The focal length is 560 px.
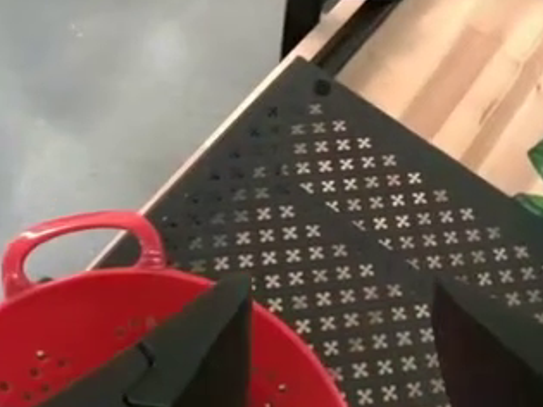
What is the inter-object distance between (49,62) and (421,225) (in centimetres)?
139.6

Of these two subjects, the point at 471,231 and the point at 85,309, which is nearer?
the point at 85,309

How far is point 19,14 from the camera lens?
1.510 m

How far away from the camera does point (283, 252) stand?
0.259m

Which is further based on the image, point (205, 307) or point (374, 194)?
point (374, 194)

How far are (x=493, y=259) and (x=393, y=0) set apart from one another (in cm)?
30.7

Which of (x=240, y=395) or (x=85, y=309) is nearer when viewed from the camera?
(x=240, y=395)

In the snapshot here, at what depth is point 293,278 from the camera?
255 mm

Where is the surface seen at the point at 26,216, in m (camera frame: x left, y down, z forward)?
(0.552, 0.030, 1.287)

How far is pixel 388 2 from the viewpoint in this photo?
19.21 inches

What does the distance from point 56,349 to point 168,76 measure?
4.371ft

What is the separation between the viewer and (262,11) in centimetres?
154.7

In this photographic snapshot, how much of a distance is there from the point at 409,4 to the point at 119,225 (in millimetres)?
403

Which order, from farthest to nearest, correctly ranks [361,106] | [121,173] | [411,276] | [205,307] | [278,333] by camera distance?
[121,173] → [361,106] → [411,276] → [278,333] → [205,307]

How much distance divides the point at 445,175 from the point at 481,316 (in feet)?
0.665

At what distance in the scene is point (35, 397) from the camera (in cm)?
18.6

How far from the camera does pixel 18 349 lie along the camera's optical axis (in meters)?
0.180

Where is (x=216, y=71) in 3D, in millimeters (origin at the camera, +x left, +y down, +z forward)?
(141, -340, 1460)

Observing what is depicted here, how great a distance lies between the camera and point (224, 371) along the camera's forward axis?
0.267 feet

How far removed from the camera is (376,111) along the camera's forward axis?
0.291 m

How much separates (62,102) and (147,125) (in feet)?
0.719

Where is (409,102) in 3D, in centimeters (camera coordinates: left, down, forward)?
(-11.4, -8.3, 45.7)

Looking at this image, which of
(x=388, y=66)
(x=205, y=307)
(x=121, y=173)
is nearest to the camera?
(x=205, y=307)
